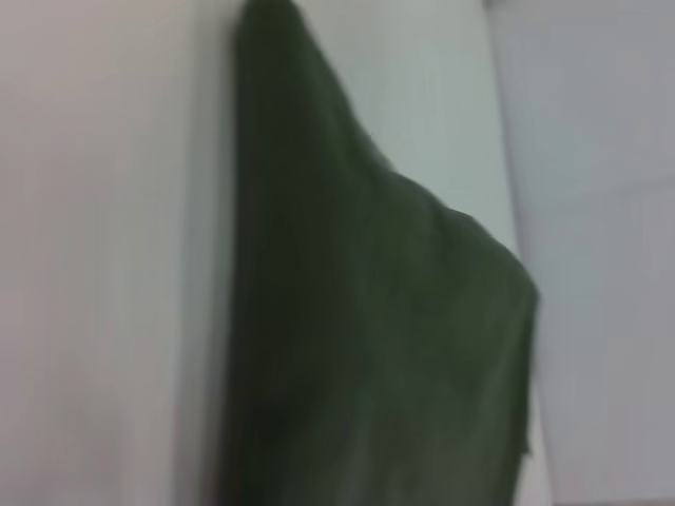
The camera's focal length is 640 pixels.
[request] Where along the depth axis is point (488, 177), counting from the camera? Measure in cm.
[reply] Maybe 80.3 cm.
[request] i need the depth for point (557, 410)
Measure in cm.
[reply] The camera is 80.8 cm from point (557, 410).
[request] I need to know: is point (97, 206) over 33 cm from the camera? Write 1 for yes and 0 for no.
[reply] 0
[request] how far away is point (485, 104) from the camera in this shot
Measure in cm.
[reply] 88.4 cm.
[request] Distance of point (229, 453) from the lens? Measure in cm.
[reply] The depth is 22.3 cm.
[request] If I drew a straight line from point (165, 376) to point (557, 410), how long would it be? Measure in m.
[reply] Just about 0.709 m.
